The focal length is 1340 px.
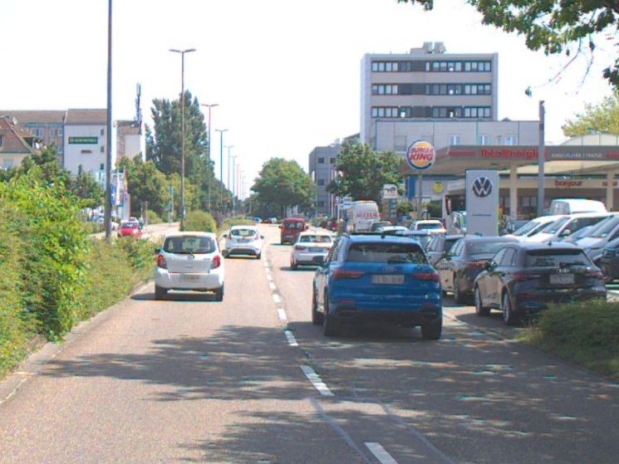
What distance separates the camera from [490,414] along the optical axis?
1279 cm

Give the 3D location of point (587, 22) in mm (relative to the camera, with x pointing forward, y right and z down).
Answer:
(22987, 4598, -3318)

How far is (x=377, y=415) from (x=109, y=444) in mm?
3184

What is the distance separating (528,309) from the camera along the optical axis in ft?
80.1

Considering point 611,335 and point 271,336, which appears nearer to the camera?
point 611,335

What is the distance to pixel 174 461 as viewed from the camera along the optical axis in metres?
9.54

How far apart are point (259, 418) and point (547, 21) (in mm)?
15575

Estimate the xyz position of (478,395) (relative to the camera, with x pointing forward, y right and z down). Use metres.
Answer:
(14.40, 1.77, 1.64)

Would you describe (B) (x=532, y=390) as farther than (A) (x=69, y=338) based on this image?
No

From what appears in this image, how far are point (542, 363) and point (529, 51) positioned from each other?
8.91 meters

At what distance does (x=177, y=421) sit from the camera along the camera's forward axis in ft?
38.1

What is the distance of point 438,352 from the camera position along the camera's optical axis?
1954 centimetres

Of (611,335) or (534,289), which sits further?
(534,289)

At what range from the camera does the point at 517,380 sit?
52.4 ft

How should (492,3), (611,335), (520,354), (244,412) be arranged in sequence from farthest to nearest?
1. (492,3)
2. (520,354)
3. (611,335)
4. (244,412)

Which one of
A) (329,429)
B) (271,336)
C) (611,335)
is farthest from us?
(271,336)

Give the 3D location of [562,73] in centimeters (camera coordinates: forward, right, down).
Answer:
(2520, 458, -277)

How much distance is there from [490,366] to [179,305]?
12535 millimetres

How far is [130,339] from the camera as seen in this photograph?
65.8 ft

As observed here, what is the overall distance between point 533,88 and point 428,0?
6080mm

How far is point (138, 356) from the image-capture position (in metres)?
17.5

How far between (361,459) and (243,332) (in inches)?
487

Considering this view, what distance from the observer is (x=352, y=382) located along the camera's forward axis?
15.3m
